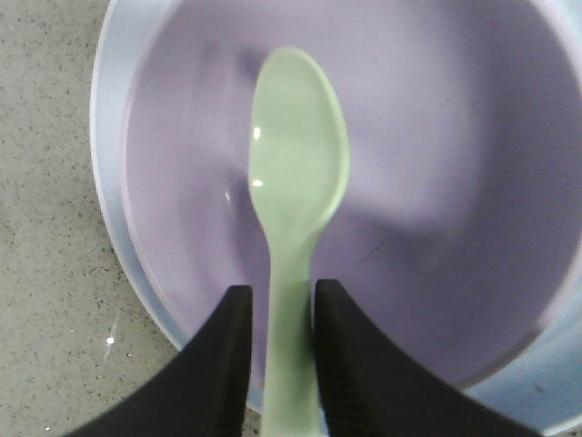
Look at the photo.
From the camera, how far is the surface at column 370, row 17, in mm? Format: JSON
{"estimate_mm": 149}

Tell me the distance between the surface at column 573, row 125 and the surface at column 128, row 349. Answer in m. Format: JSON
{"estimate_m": 0.228}

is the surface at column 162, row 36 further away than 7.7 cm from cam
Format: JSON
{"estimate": true}

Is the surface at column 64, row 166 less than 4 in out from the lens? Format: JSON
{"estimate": false}

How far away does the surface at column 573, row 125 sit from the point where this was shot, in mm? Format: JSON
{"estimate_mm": 104}

